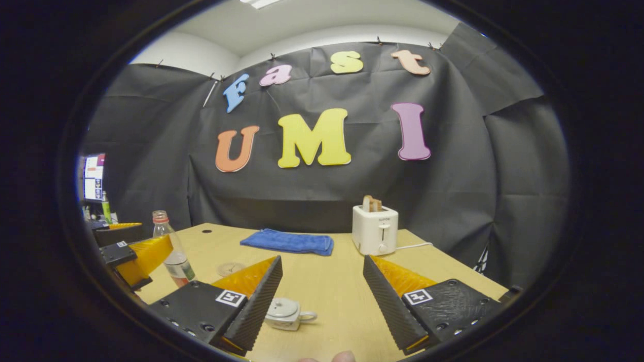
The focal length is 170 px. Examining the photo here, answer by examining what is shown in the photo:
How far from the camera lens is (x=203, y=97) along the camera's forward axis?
94.9 cm

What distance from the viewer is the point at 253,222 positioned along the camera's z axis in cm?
77.4

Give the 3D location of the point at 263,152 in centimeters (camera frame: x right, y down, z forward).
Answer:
(-30.4, -17.1, 80.1)

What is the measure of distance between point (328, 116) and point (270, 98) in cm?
42.3

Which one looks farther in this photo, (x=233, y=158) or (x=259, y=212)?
(x=233, y=158)

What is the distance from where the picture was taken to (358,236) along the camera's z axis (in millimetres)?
522

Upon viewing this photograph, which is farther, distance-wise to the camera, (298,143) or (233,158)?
(233,158)

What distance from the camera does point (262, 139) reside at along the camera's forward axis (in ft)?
2.675

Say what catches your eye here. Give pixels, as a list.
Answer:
- small white teapot (284,313)
- bottle (177,261)

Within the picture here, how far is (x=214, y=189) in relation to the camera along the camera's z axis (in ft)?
2.684

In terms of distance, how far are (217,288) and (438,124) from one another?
879mm

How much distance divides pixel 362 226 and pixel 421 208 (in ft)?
1.144

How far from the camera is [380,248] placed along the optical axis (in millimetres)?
437

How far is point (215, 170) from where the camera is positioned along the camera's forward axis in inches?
33.00

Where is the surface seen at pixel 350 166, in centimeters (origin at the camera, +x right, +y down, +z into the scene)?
(12.1, -7.3, 69.2)

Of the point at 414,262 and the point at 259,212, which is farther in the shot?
the point at 259,212

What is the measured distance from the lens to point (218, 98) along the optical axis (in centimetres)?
96.1

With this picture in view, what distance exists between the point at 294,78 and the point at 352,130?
1.879 ft
